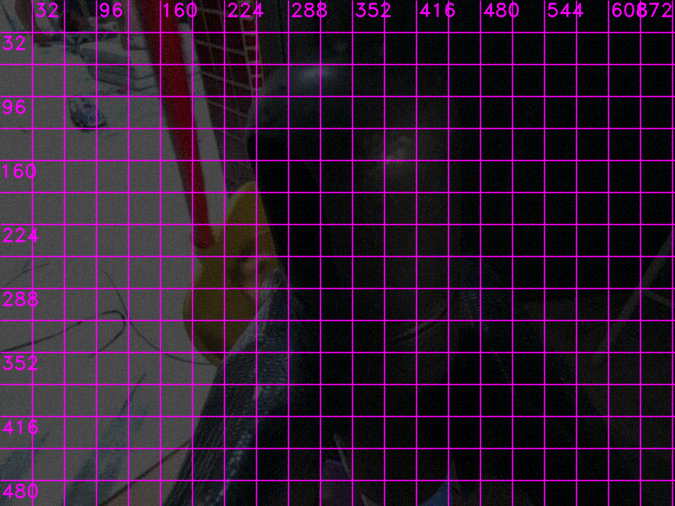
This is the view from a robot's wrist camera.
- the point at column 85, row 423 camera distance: 923 mm
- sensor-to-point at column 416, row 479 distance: 78 mm
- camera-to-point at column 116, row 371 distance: 1020 mm
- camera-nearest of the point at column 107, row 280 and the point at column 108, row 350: the point at column 108, row 350
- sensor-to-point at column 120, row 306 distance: 1185 mm
